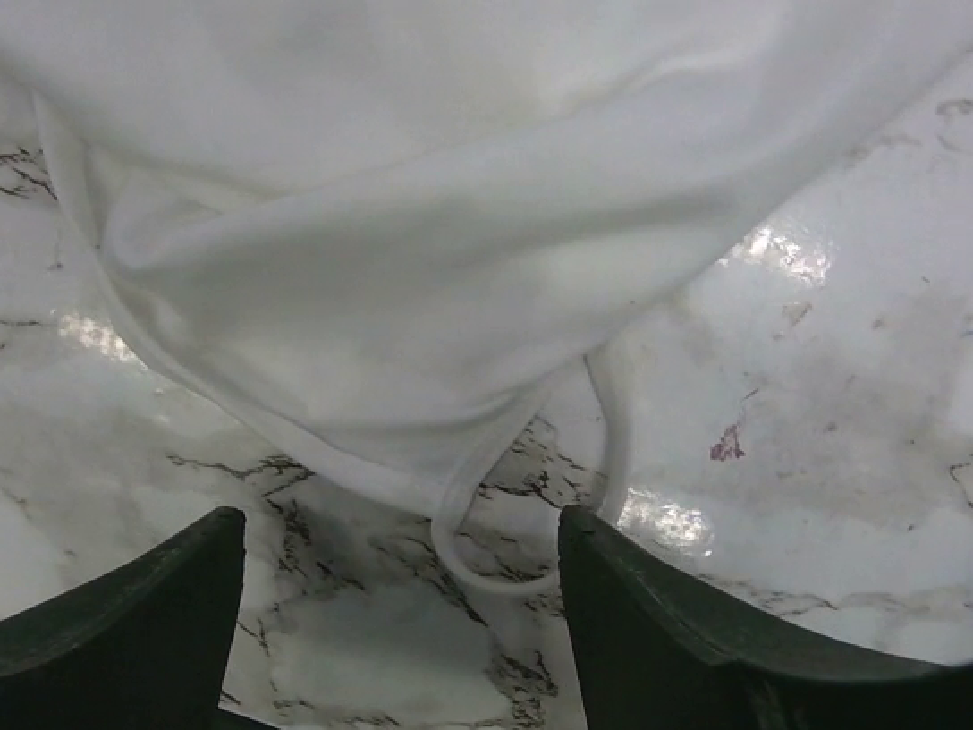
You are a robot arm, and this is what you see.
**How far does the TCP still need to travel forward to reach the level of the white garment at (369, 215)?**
The along-axis distance from the fingertips to the white garment at (369, 215) works out to 0.029 metres.

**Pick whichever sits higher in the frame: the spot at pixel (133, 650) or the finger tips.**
In the frame, the finger tips appear higher than the spot at pixel (133, 650).

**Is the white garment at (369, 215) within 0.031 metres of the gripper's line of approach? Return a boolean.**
False

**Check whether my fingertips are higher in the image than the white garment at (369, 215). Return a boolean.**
False.

